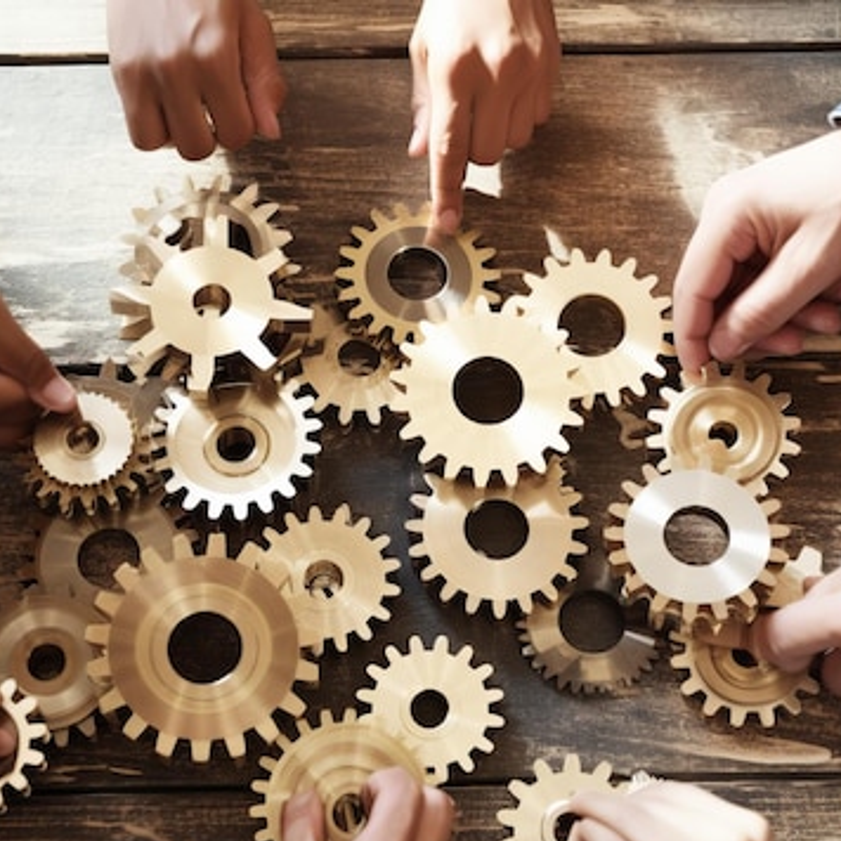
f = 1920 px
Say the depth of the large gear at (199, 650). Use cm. 98.6 cm
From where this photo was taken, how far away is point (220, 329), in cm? 99.2 cm
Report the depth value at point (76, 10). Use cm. 110.1 cm
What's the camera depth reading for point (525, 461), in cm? 98.8 cm
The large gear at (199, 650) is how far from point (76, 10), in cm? 38.4 cm
